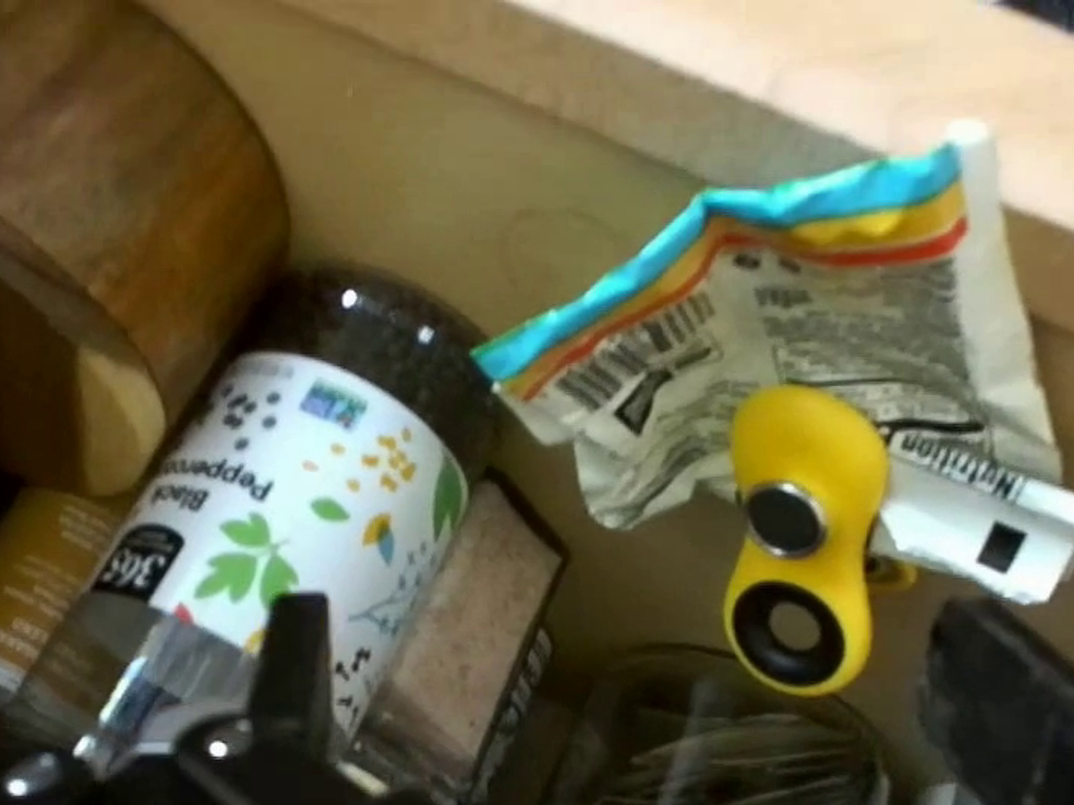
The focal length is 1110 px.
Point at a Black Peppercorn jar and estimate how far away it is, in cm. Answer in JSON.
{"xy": [303, 497], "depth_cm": 22.3}
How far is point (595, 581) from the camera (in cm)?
33.7
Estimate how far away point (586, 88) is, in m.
0.18
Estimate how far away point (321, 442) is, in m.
0.23
